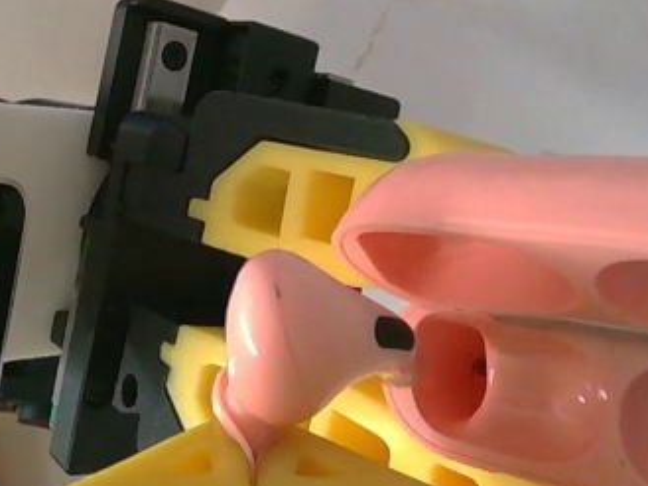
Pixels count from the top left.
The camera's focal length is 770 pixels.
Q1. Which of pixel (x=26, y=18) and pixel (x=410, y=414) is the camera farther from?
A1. pixel (x=26, y=18)

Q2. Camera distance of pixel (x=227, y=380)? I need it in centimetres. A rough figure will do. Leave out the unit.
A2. 9

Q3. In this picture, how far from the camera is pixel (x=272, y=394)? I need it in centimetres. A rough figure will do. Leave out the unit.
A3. 8

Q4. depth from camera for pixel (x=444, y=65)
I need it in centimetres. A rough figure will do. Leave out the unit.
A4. 43

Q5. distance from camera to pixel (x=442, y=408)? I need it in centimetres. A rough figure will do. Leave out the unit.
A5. 11

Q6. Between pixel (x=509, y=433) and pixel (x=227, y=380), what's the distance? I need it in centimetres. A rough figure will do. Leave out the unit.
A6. 4

